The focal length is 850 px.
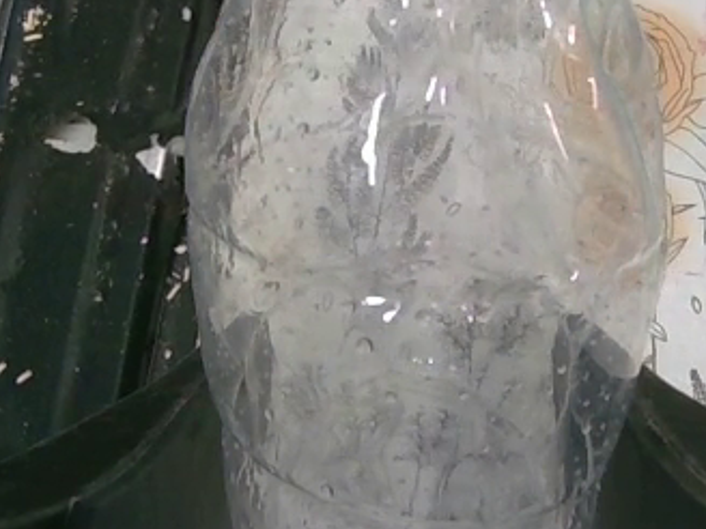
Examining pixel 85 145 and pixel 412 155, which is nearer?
pixel 412 155

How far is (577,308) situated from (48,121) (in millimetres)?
230

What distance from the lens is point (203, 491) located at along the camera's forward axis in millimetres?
106

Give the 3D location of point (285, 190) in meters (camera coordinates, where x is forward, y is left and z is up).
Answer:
(0.086, 0.007, 0.007)

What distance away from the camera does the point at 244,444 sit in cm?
9.9

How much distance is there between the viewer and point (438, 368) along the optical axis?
3.23 inches

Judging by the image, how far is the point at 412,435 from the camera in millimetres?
85

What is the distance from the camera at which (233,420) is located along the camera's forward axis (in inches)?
3.93

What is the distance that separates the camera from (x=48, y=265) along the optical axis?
0.881ft

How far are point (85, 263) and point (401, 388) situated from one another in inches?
7.96

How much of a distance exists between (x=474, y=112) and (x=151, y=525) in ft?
0.172

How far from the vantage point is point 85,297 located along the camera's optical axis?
26.5 cm

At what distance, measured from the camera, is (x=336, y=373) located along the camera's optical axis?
8.6 centimetres

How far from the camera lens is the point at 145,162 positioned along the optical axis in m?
0.264

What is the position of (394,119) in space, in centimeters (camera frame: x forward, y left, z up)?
(8.0, -0.4, 1.4)

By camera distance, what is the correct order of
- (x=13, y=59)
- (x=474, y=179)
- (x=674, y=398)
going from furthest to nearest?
1. (x=13, y=59)
2. (x=674, y=398)
3. (x=474, y=179)

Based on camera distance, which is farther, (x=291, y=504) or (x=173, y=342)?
(x=173, y=342)

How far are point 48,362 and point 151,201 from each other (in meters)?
0.058

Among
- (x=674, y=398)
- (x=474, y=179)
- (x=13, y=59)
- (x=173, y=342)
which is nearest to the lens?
(x=474, y=179)

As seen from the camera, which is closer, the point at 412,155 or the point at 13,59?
the point at 412,155

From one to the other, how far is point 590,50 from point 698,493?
0.043 m

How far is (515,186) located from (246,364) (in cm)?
3.6

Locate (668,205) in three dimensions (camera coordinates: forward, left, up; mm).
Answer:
(217, -83, 16)
